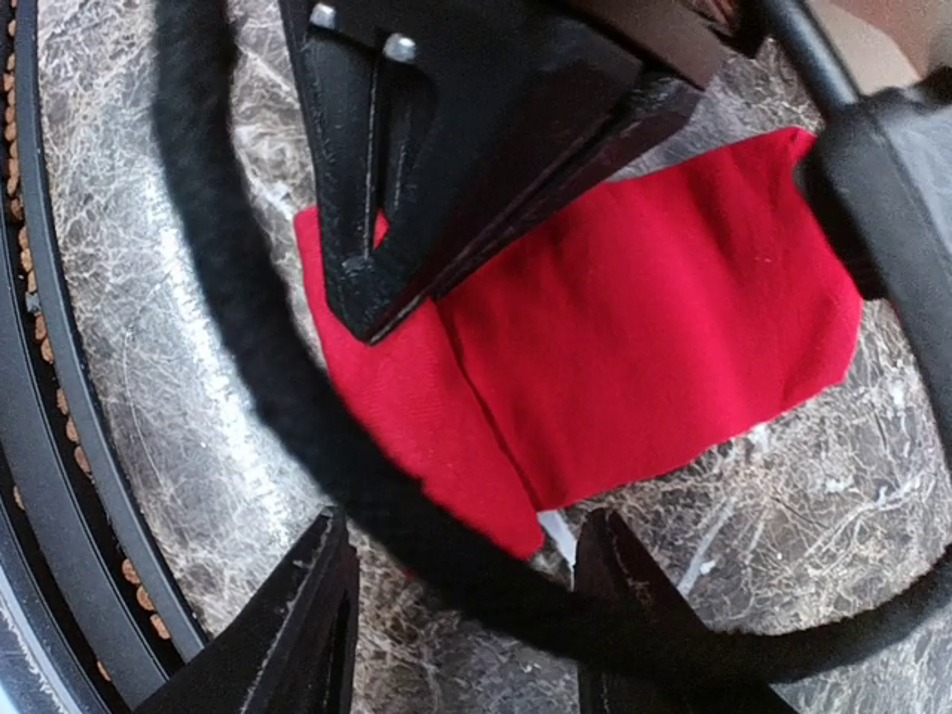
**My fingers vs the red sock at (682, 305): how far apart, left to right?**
2.2 inches to the right

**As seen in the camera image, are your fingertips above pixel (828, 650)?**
yes

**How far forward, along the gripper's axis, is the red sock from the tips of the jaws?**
2.5 inches

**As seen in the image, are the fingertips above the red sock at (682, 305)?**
no

